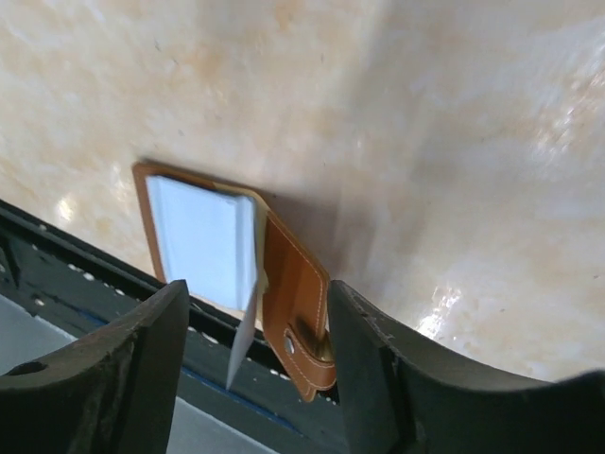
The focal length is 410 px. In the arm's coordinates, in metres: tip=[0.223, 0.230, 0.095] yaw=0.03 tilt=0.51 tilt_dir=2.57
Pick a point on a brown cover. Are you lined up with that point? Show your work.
Brown cover: pixel (294, 298)
Where the gripper would land: (326, 192)
Error right in the picture ≈ -0.003 m
Error up in the picture ≈ -0.050 m
Picture right, in the arm's axes = (cos(yaw), sin(yaw)) = (cos(0.03), sin(0.03)) = (1.000, 0.030)
Picture up, in the arm's axes = (-sin(yaw), cos(yaw)) = (-0.030, 1.000)
Move = error right × picture right + error up × picture up = -0.003 × (1.000, 0.030) + (-0.050) × (-0.030, 1.000) = (-0.002, -0.050) m
Target = tip + move = (0.223, 0.230) + (-0.002, -0.050) = (0.221, 0.180) m
Length of the move = √((-0.002)² + (-0.050)²) = 0.050 m
Lined up (within 0.02 m)? 0.050 ≥ 0.02, so no
